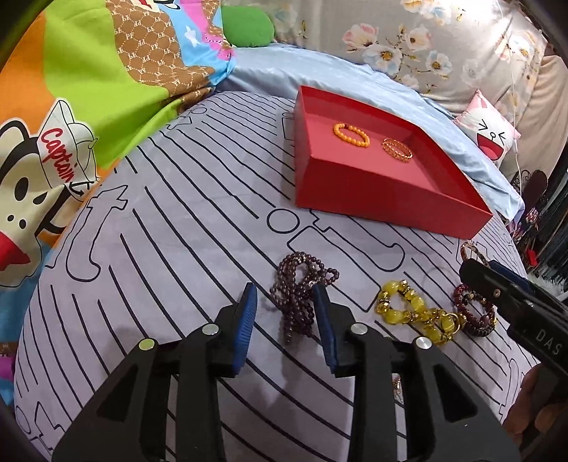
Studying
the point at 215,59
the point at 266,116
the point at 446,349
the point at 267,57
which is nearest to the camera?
the point at 446,349

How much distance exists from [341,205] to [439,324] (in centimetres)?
13.3

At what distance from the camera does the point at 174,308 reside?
0.359ft

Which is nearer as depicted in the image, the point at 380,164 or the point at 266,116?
the point at 380,164

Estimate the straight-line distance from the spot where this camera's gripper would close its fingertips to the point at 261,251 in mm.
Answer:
31

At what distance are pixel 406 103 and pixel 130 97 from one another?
77.2cm

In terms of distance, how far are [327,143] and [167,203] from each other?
20.6 cm

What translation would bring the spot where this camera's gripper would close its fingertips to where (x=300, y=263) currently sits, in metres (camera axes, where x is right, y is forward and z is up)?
(0.011, 0.015, 0.013)

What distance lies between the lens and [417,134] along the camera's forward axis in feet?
1.064

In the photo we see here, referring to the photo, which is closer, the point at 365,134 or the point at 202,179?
the point at 202,179

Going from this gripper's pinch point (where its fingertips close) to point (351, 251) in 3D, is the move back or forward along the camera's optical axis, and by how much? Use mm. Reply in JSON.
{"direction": "forward", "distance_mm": 32}

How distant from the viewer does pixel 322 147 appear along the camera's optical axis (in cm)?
25.5

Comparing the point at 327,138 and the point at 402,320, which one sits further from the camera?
the point at 327,138

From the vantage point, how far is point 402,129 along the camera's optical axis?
1.092 ft

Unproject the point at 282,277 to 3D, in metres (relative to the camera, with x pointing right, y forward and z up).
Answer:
(-0.001, 0.137, -0.030)

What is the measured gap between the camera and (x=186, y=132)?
0.226 metres

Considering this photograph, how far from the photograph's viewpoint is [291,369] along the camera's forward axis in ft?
0.339

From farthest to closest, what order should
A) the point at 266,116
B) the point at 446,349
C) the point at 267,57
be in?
the point at 267,57 → the point at 266,116 → the point at 446,349

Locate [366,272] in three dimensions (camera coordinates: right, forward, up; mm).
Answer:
(62, 153, -31)

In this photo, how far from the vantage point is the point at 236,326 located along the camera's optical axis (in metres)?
0.080

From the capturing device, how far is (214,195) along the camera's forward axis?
171mm

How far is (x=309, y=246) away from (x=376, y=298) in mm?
63

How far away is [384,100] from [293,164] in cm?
44.7

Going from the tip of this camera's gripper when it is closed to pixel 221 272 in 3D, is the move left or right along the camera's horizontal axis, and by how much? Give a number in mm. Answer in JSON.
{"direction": "left", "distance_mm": 39}

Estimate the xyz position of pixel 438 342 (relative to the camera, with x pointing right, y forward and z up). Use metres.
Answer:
(0.118, 0.120, -0.085)

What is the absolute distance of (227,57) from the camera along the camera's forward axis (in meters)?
0.403
